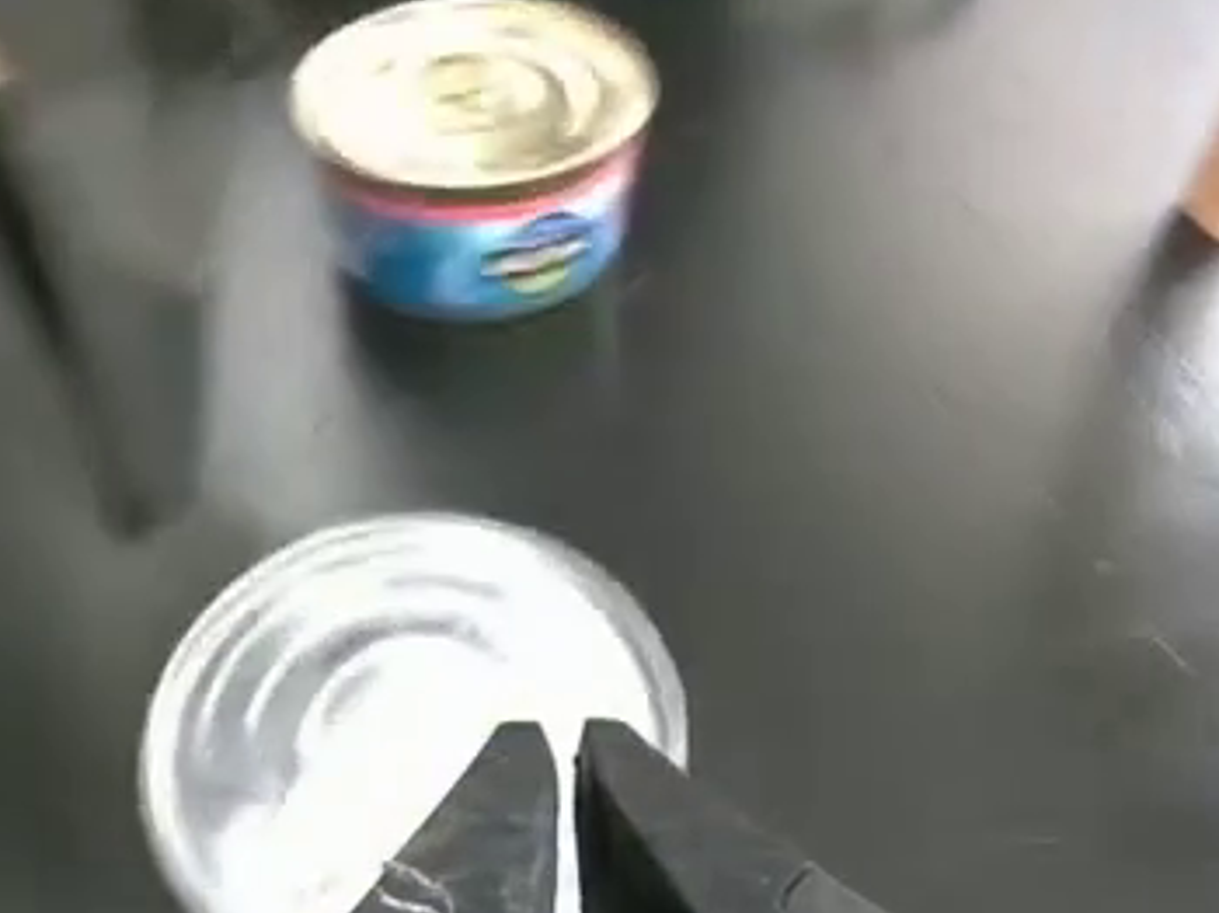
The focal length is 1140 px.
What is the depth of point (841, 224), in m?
0.314
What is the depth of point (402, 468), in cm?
26.2
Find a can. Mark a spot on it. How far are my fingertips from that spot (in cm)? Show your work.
Where the fingertips would meet: at (587, 781), depth ≈ 10.9 cm
Can: at (475, 95), depth ≈ 27.5 cm
Forward = object depth - fingertip depth = 27.5 - 10.9 = 16.6 cm
Right of the fingertips ≈ -1.1 cm
Down from the fingertips ≈ -13.8 cm
Total distance = sqrt(forward^2 + right^2 + down^2) = sqrt(16.6^2 + (-1.1)^2 + (-13.8)^2) = 21.6 cm
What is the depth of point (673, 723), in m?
0.221
